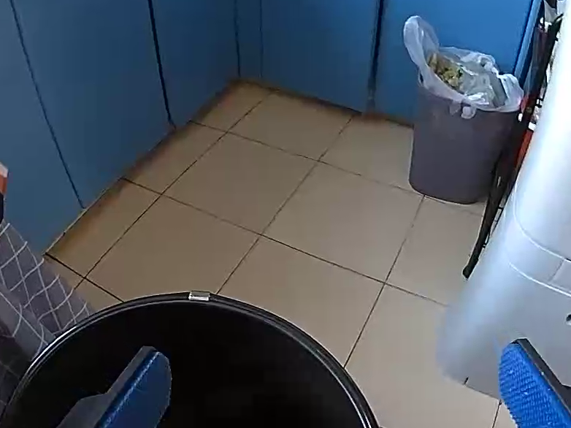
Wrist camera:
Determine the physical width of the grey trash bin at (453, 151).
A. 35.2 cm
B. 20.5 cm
B. 20.5 cm
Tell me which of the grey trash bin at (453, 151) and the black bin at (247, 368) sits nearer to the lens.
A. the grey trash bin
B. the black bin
B. the black bin
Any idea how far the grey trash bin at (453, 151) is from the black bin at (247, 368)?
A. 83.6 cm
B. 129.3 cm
A. 83.6 cm
